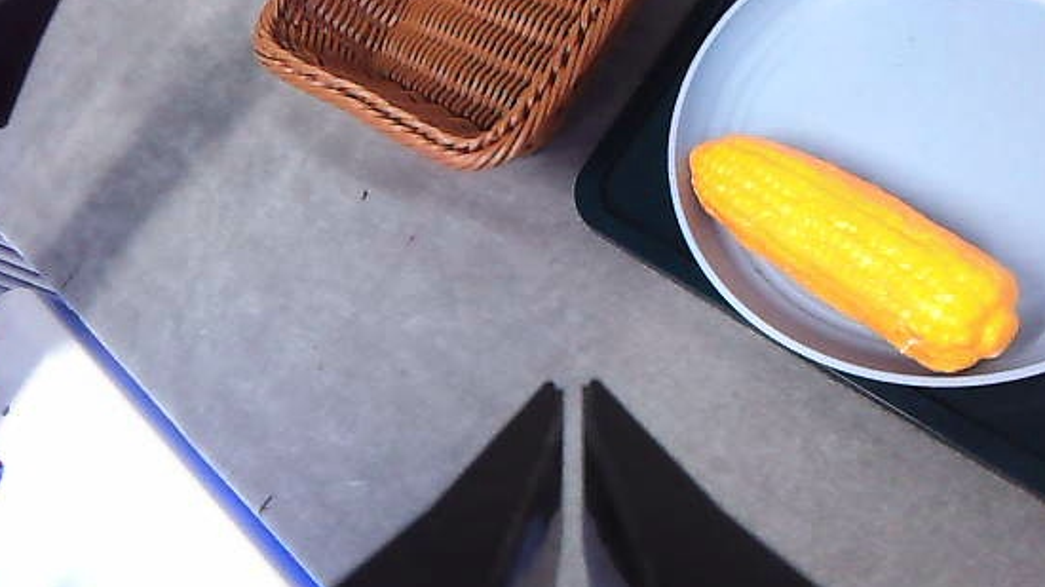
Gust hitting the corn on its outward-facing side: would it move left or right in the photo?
left

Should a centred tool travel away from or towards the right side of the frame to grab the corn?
towards

